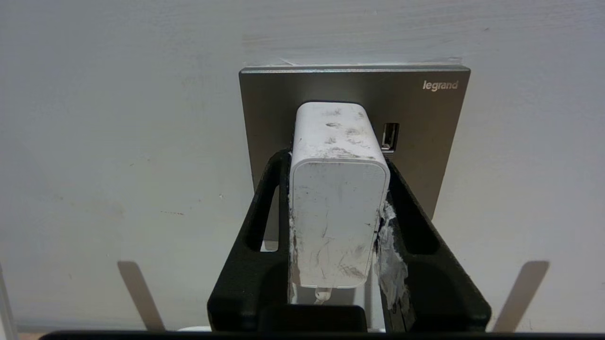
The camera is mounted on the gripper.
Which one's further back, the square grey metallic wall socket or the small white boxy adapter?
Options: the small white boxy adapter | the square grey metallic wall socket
the square grey metallic wall socket
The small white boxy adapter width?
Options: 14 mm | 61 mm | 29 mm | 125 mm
29 mm
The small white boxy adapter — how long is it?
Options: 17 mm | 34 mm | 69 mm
69 mm
